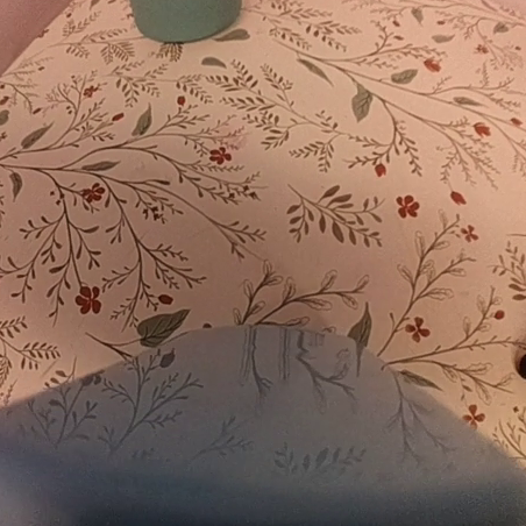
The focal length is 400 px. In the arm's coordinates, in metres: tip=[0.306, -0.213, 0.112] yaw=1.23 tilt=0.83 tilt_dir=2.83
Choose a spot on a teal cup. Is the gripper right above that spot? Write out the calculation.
Teal cup: at (173, 12)
Spot straight below the gripper: (259, 434)
Error right in the picture ≈ -0.067 m
Error up in the picture ≈ 0.300 m
Picture right, in the arm's axes = (cos(yaw), sin(yaw)) = (cos(1.23), sin(1.23)) = (0.334, 0.942)
Picture up, in the arm's axes = (-sin(yaw), cos(yaw)) = (-0.942, 0.334)
Move = error right × picture right + error up × picture up = -0.067 × (0.334, 0.942) + 0.300 × (-0.942, 0.334) = (-0.305, 0.037) m
New position = tip + move = (0.306, -0.213) + (-0.305, 0.037) = (0.001, -0.176) m
Length of the move = √((-0.305)² + 0.037²) = 0.307 m
Lined up (within 0.02 m)? 0.307 ≥ 0.02, so no
